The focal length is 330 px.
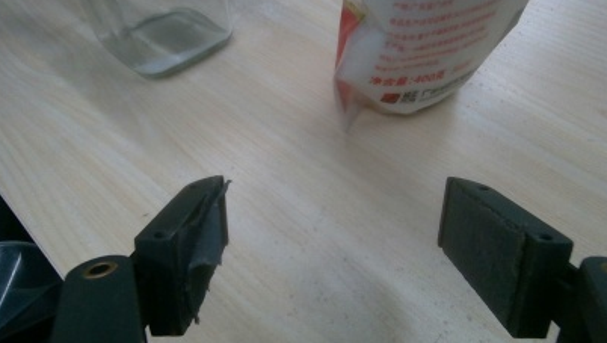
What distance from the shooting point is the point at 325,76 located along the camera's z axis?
0.686 feet

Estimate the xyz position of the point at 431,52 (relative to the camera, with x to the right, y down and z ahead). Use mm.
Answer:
(54, -50, 138)

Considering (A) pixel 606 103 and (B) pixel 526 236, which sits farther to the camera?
(A) pixel 606 103

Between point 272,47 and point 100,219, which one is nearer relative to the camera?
point 100,219

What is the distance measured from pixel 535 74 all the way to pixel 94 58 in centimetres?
29.1

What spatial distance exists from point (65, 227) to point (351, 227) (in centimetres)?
13.3

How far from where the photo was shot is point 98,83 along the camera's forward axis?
0.670 ft

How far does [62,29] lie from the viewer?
0.23 metres

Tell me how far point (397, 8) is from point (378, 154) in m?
0.08

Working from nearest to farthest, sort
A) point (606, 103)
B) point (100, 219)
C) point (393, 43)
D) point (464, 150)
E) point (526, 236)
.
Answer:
point (526, 236), point (393, 43), point (100, 219), point (464, 150), point (606, 103)

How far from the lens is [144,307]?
0.07 m

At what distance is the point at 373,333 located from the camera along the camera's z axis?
128 mm

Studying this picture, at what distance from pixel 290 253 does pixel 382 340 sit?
5.1 cm

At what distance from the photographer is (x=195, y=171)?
6.64 inches

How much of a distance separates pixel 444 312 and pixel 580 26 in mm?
246

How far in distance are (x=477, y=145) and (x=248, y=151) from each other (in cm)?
12.5

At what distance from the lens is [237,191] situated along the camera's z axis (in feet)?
0.53

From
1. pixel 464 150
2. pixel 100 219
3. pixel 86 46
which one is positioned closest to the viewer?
pixel 100 219

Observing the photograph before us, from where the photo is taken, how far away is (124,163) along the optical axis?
0.17 meters

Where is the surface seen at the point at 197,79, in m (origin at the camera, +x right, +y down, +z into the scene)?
(-0.067, -0.058, 0.207)

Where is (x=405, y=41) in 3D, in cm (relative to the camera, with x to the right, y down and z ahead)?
(4.1, -5.2, 13.1)

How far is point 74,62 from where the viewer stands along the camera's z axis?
215mm
